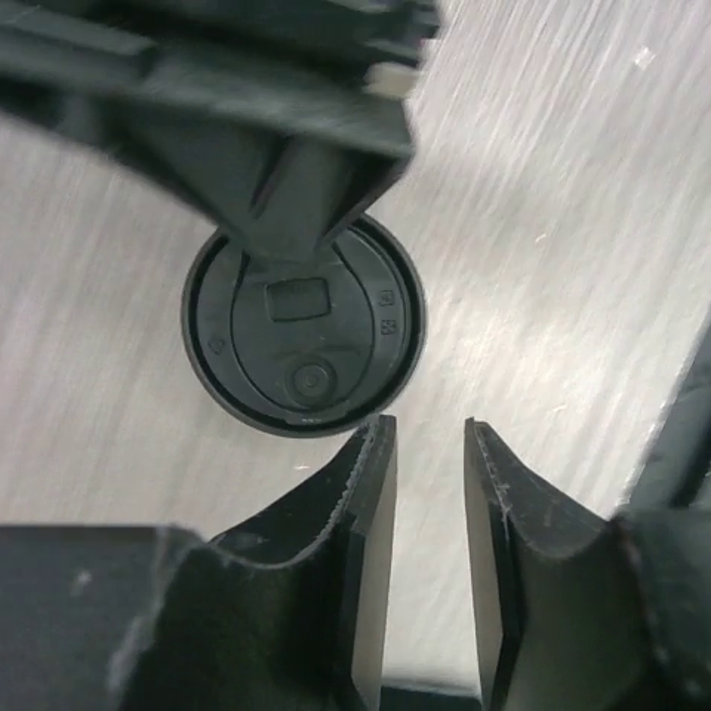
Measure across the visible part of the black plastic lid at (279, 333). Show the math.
Real size ≈ 8.3 cm
Opposite edges: (185, 344), (423, 317)
Size in the image = sqrt((423 - 185)^2 + (344 - 317)^2) = 240 px
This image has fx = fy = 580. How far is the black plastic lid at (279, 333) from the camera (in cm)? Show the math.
Depth = focal length * real size / size in the image = 580 * 8.3 / 240 = 20.1 cm
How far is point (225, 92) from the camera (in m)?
0.106
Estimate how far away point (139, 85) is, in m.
0.101
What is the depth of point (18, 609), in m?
0.031
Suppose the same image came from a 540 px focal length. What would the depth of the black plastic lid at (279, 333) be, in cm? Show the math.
Depth = focal length * real size / size in the image = 540 * 8.3 / 240 = 18.7 cm
